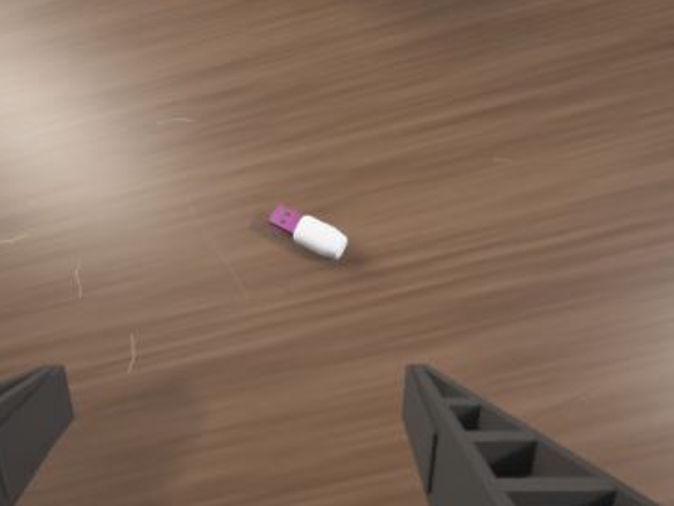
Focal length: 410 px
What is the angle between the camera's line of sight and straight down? roughly 19°
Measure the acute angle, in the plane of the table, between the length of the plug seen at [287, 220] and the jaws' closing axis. roughly 30°
